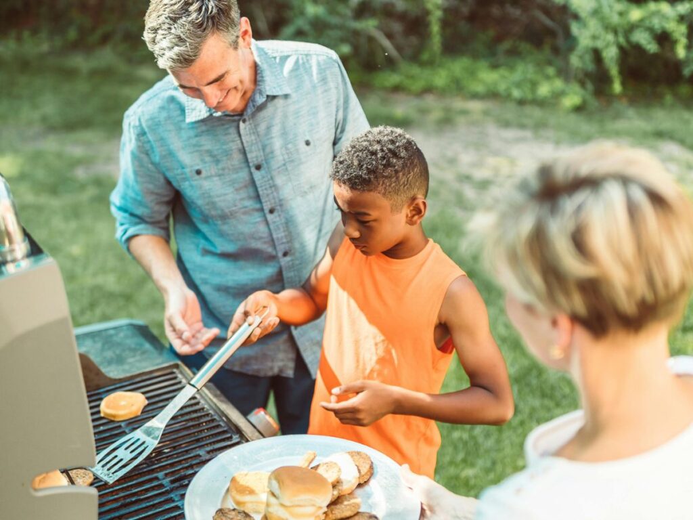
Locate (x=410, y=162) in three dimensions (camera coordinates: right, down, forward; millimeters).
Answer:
(149, -228, 1735)

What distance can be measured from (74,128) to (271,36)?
2.72m

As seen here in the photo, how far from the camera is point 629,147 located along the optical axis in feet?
3.68

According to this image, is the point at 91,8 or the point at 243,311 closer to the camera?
the point at 243,311

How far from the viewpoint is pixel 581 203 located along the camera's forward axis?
972 mm

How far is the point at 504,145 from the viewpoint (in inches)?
296

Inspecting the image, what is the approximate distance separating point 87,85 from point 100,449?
29.2 ft

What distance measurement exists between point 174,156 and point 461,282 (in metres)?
1.06

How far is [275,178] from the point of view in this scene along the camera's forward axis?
233cm

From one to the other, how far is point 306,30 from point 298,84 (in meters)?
6.94

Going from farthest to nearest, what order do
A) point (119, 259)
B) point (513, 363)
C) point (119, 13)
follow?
1. point (119, 13)
2. point (119, 259)
3. point (513, 363)

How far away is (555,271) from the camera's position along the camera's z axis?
98cm

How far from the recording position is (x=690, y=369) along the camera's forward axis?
116cm

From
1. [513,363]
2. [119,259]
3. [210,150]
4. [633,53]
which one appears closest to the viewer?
[210,150]

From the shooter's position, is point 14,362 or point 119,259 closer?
point 14,362

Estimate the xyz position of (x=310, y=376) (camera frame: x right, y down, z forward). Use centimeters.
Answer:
(-12, 40, 257)

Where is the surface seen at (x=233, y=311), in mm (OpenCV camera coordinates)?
(-377, 172, 2479)

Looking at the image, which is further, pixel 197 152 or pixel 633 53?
pixel 633 53

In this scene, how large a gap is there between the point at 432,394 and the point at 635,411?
730 millimetres

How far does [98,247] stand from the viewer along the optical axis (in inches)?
227

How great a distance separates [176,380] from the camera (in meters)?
2.11

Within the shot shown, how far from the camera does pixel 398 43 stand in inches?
387

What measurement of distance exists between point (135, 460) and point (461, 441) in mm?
2146
